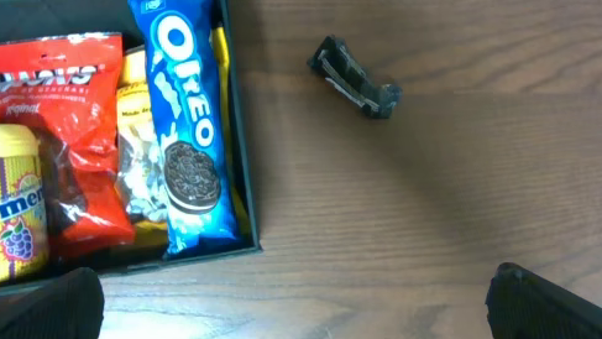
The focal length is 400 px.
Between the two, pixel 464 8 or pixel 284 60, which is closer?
pixel 284 60

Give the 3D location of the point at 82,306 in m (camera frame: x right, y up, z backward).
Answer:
(-0.048, -0.030, -0.088)

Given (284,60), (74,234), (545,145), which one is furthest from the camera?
(545,145)

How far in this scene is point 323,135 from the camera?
0.34 metres

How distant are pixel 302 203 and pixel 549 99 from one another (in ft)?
0.83

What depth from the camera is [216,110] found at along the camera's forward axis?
25.1 cm

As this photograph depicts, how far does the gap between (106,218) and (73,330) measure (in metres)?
0.20

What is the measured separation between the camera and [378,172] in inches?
13.55

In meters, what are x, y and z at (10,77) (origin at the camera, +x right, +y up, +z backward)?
(-0.213, 0.068, -0.284)

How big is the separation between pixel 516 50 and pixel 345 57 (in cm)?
17.6

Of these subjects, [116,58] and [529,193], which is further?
[529,193]

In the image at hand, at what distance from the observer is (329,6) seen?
35.8 cm

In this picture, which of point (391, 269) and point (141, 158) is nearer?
point (141, 158)

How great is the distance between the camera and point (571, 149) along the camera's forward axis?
373 millimetres

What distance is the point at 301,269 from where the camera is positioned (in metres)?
0.33

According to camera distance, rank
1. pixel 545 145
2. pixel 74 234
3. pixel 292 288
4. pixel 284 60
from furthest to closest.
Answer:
pixel 545 145
pixel 284 60
pixel 292 288
pixel 74 234

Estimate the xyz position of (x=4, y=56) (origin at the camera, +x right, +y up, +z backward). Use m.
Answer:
(-0.215, 0.082, -0.279)

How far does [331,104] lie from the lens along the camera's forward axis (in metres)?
0.35

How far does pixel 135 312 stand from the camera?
0.30m

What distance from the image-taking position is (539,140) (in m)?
0.37

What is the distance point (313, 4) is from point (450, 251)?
0.25m

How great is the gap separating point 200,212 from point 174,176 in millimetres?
27

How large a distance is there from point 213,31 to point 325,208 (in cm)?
16.3
